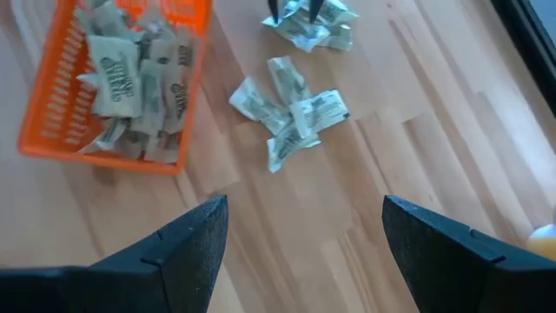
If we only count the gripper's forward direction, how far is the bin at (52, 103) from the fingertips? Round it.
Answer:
Approximately 0.12 m.
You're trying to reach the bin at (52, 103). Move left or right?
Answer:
Left for the bin at (52, 103).
